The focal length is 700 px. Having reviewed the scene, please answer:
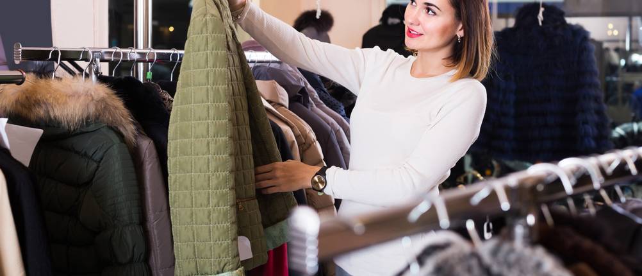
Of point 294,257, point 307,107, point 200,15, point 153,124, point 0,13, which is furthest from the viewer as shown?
point 0,13

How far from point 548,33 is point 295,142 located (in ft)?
5.86

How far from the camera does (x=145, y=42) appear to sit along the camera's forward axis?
8.86ft

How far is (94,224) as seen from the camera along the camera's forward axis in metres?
1.58

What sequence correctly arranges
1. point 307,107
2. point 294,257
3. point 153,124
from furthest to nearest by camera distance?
point 307,107 → point 153,124 → point 294,257

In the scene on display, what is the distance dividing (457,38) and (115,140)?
0.81 meters

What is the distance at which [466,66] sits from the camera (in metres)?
1.54

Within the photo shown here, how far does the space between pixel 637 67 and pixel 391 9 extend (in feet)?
4.27

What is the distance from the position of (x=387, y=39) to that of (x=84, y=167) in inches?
95.5

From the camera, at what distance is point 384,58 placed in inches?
67.7

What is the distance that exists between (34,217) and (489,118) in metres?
2.48

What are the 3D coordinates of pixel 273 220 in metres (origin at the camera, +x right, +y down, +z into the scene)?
(-0.11, 0.20, 1.68)

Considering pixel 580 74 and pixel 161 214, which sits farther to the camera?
pixel 580 74

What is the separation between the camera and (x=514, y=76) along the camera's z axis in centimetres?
339

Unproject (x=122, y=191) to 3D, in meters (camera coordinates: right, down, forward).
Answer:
(-0.44, 0.12, 1.55)

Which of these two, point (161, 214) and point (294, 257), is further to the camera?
point (161, 214)

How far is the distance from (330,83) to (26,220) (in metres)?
2.03

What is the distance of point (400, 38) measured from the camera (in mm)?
3660

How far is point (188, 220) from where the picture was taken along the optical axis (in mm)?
1417

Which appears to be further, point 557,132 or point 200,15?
point 557,132

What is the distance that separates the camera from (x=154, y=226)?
162 centimetres

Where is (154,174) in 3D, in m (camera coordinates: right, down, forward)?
(-0.39, 0.09, 1.63)

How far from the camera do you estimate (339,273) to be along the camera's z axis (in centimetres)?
168
